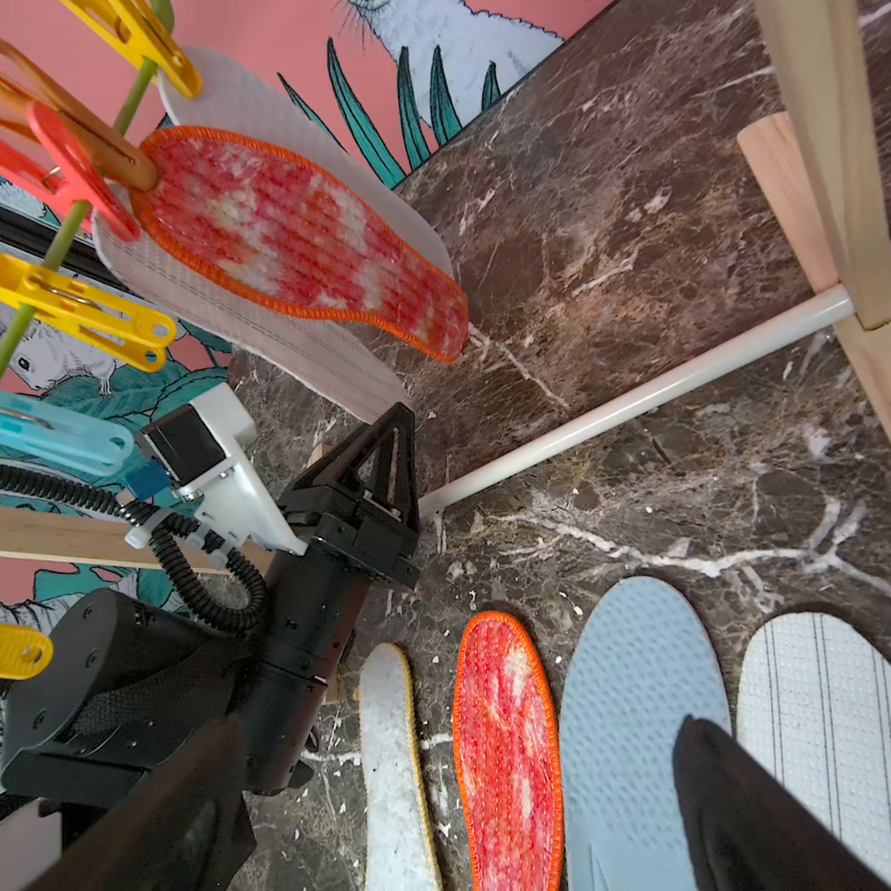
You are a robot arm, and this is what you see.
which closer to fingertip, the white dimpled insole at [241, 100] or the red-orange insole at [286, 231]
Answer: The red-orange insole
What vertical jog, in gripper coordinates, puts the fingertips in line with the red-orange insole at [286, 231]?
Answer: Up: 0.071 m
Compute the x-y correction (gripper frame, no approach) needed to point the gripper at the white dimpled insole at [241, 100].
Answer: Left: 0.106 m; up: 0.125 m
